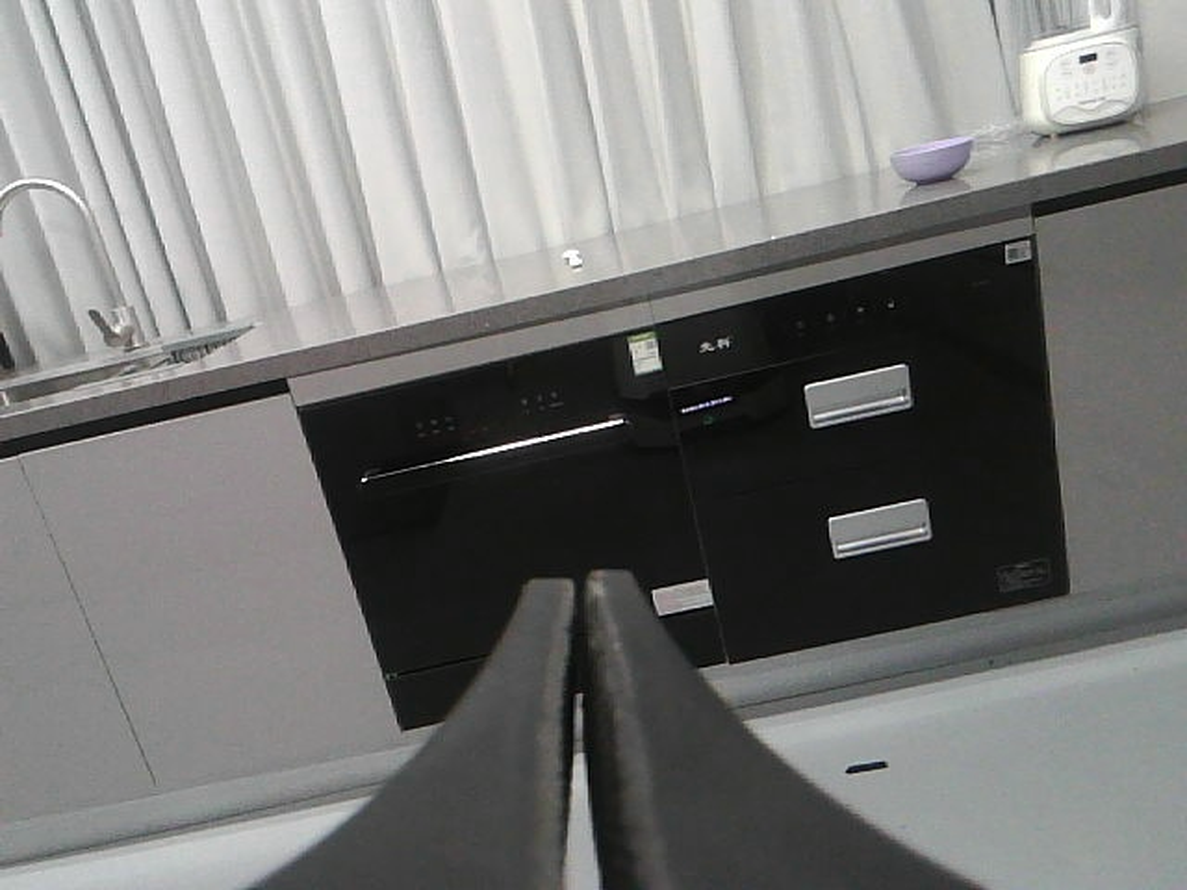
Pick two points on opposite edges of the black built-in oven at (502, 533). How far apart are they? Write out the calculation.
Real size ≈ 57.8 cm
Endpoints: (349, 567), (688, 493)
Apparent size = sqrt((688 - 349)^2 + (567 - 493)^2) = 347 px
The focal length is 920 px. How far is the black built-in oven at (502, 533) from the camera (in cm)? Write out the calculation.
Distance from the camera = focal length * real size / apparent size = 920 * 57.8 / 347 = 153.2 cm
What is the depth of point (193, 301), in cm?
209.0
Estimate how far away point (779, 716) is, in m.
1.64
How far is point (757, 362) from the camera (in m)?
1.46
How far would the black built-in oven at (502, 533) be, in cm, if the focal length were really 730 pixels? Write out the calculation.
Distance from the camera = focal length * real size / apparent size = 730 * 57.8 / 347 = 121.6 cm
